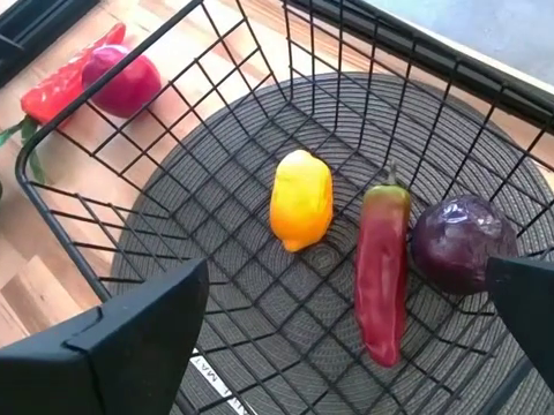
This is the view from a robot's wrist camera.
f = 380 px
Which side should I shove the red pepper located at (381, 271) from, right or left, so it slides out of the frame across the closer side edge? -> Left.
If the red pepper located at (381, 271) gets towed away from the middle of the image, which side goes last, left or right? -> Left.
